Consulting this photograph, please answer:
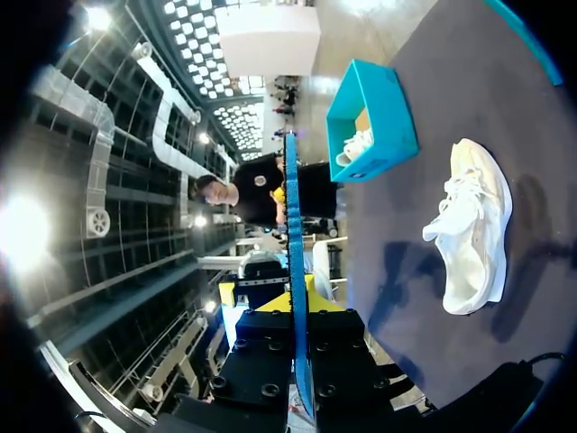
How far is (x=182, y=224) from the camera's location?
616.2 cm

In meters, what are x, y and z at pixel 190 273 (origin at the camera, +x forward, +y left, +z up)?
(6.251, 4.271, -2.008)

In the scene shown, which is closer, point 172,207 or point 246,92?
point 172,207

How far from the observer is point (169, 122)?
4.592m

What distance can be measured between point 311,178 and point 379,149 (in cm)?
73.7

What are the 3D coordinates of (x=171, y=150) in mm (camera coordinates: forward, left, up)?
(4951, 4339, 2400)

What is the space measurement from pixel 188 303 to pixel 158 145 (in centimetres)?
579.8

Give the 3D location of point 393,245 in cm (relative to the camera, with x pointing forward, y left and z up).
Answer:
(54.4, -29.0, -7.5)

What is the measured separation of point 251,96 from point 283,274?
814.2 cm

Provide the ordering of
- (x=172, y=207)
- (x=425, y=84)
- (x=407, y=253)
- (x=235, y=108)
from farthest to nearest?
1. (x=235, y=108)
2. (x=172, y=207)
3. (x=407, y=253)
4. (x=425, y=84)

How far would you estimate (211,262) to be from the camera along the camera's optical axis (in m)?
6.623

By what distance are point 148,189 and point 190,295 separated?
4.345m

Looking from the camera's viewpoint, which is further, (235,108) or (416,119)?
(235,108)

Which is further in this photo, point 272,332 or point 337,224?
point 337,224

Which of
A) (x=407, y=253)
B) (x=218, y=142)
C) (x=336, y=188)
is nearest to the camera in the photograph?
(x=407, y=253)

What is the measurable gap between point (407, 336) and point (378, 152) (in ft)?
1.725

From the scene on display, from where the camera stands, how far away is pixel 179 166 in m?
5.553

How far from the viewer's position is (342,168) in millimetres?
711

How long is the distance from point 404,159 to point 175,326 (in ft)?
24.807

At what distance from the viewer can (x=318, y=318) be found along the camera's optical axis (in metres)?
0.081

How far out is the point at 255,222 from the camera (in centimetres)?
122.9

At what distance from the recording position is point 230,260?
668.4cm

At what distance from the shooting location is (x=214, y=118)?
671.1 centimetres
